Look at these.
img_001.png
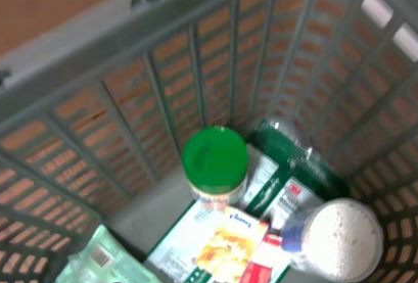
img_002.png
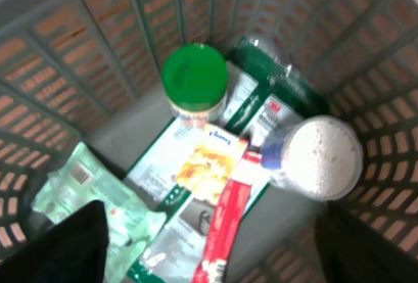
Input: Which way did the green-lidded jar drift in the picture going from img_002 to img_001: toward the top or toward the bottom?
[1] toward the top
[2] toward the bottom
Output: [2] toward the bottom
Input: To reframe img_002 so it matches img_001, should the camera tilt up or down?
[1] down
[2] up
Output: [2] up
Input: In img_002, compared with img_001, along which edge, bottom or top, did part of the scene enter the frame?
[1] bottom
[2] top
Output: [1] bottom
